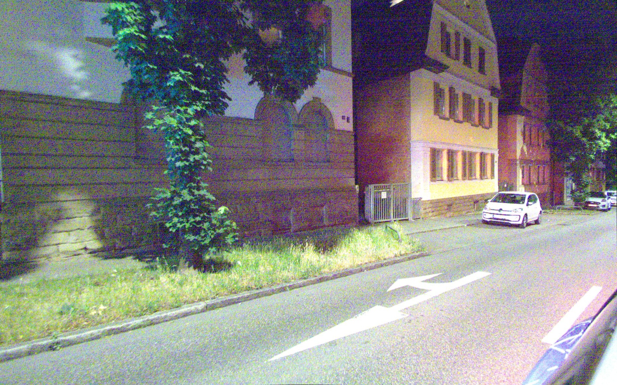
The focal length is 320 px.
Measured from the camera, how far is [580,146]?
72.0ft

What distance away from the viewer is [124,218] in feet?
22.0

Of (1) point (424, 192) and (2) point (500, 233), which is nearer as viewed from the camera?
(2) point (500, 233)

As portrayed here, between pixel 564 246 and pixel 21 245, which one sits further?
pixel 564 246

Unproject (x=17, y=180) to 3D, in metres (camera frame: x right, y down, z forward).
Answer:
(-5.09, -0.15, 5.66)

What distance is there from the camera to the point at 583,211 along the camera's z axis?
21578 mm

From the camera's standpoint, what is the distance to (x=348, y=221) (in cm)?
1125

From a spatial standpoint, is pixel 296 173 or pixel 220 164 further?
pixel 296 173

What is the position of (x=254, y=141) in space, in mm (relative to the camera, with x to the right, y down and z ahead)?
(-1363, -1241, 8785)

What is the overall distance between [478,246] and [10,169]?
10385mm

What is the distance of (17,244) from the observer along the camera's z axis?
5605mm

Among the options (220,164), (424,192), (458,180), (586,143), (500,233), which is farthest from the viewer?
(586,143)

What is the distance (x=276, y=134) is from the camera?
31.1 ft

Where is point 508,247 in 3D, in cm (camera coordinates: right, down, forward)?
(542, 151, 847)

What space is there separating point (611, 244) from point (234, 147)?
1083 cm

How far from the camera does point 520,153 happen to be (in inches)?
912

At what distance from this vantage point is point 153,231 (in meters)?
7.06

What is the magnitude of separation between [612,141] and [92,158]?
2858 centimetres

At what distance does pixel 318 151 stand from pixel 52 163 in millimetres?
6974

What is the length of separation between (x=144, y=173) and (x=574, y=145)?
2785 cm

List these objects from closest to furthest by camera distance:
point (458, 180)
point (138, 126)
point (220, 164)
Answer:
point (138, 126)
point (220, 164)
point (458, 180)

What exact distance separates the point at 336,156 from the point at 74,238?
24.8 ft

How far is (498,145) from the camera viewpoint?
24.0 metres
